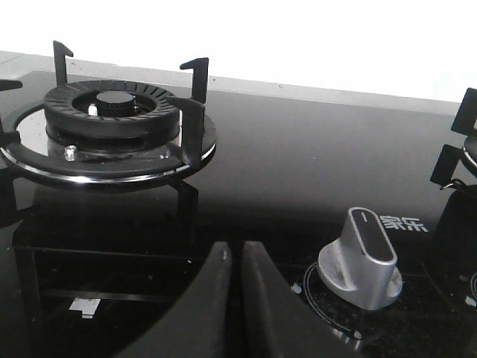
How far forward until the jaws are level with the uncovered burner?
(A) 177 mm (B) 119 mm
(A)

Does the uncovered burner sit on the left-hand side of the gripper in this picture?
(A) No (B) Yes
(B)

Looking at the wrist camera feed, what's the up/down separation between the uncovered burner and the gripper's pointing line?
6 mm up

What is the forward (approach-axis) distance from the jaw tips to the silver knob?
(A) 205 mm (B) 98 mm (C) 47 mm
(C)

